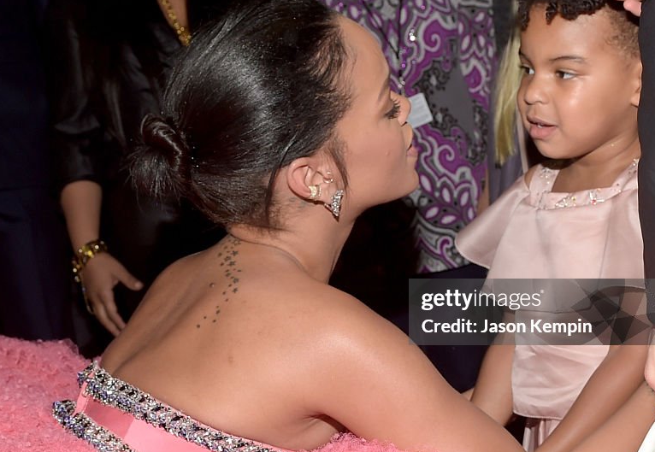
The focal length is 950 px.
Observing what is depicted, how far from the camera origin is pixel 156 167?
160cm

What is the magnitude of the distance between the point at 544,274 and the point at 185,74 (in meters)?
0.86

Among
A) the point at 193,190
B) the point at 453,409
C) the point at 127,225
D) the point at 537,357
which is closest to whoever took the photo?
the point at 453,409

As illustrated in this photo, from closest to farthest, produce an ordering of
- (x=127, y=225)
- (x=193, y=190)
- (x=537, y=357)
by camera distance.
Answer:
(x=193, y=190)
(x=537, y=357)
(x=127, y=225)

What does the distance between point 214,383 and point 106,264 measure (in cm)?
127

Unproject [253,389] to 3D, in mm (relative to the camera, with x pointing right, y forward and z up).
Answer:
(-107, 1372, -236)

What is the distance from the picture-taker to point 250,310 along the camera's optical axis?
1422mm

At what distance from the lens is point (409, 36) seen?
8.62 feet

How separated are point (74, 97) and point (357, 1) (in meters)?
0.83

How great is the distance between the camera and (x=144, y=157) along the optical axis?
5.37 feet

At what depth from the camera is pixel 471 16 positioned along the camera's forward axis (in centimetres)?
268

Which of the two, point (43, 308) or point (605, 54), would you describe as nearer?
point (605, 54)

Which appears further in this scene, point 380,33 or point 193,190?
point 380,33

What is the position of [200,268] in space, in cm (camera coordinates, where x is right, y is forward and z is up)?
(-21, 160, -7)

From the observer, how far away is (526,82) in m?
1.97

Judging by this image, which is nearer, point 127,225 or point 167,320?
point 167,320

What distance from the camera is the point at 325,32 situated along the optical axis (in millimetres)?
1615

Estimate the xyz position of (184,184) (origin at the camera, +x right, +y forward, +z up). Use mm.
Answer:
(-244, 1612, 71)

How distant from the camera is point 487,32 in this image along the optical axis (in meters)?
2.70

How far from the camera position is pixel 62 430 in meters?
1.48

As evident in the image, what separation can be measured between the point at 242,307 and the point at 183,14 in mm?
1373

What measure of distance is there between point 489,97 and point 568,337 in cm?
94

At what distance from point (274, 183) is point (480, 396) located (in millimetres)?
780
